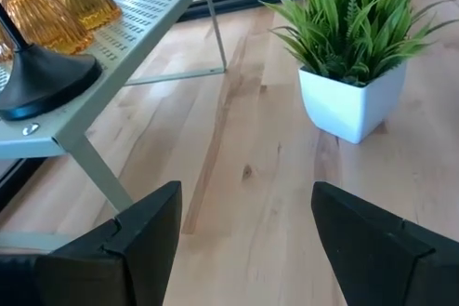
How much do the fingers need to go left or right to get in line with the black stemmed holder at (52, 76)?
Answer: From here, 10.9 cm left.
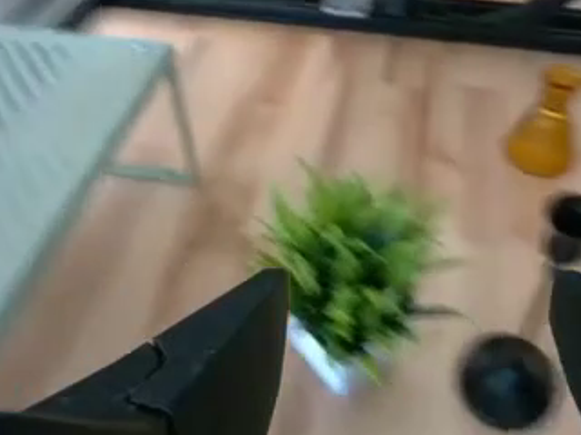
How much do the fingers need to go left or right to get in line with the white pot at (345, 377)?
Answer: From here, 2.5 cm left.
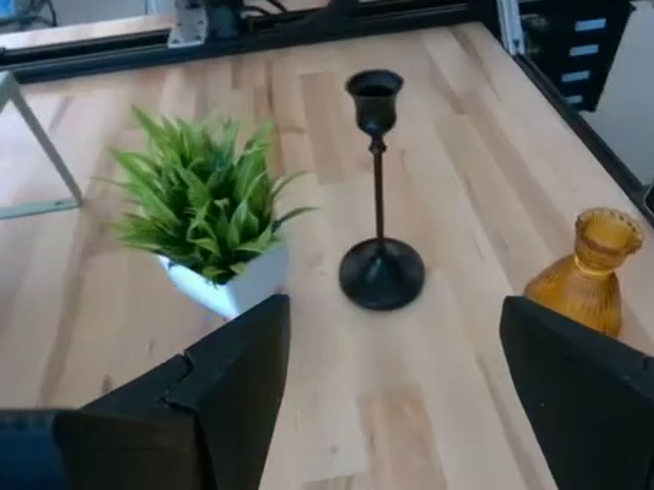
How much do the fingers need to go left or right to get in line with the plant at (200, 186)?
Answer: From here, 9.9 cm left.
